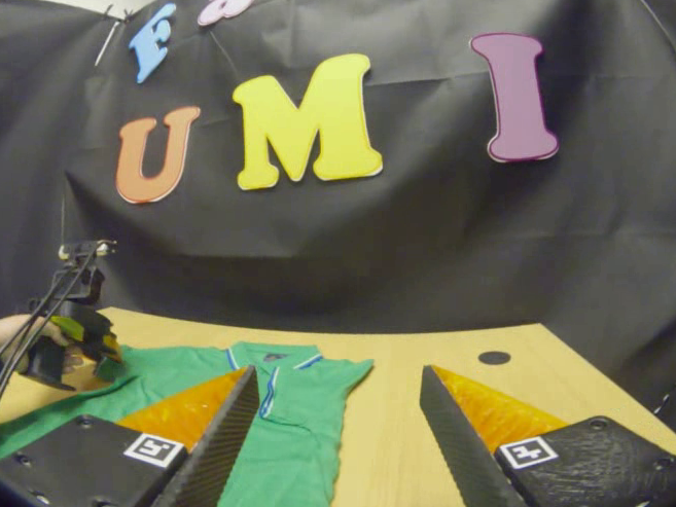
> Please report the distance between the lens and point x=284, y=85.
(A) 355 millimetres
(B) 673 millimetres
(B) 673 millimetres
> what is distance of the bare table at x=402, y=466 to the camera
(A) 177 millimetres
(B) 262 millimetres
(B) 262 millimetres
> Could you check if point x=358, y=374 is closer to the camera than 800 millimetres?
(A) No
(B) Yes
(B) Yes
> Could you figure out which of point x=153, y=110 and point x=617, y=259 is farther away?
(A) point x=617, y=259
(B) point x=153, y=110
(B) point x=153, y=110
